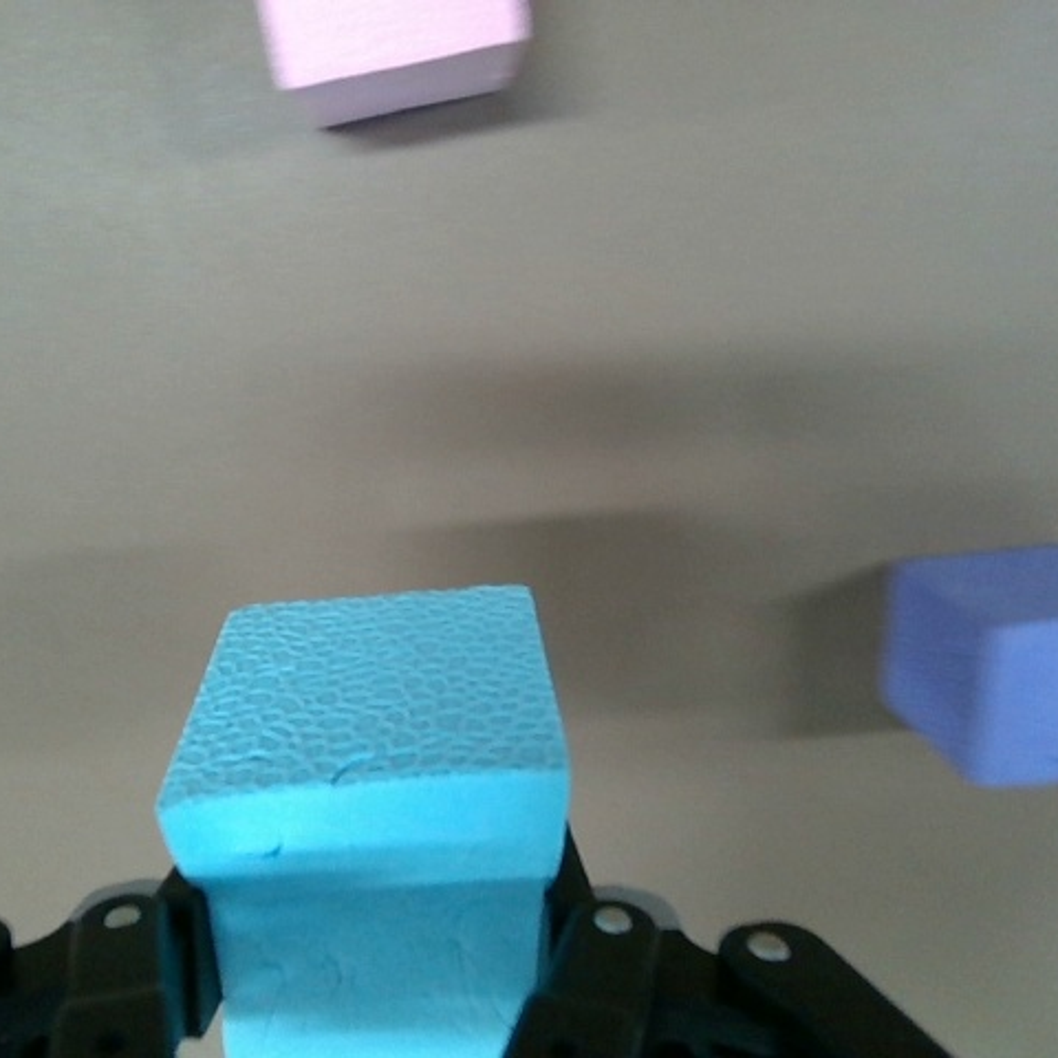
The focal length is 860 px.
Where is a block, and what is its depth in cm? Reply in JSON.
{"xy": [1017, 651], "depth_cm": 26.0}
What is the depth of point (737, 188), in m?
0.273
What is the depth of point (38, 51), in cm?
26.0
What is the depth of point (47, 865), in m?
0.354
